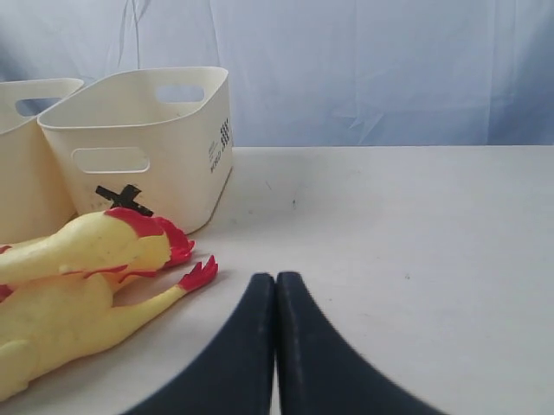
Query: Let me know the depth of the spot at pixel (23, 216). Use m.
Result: 0.460m
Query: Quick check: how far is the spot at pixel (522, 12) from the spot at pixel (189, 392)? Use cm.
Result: 77.2cm
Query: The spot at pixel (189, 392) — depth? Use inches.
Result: 2.5in
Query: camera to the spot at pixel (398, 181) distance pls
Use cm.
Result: 56.6cm
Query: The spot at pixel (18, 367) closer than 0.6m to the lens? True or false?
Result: true
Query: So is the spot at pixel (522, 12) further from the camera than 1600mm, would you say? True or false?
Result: false
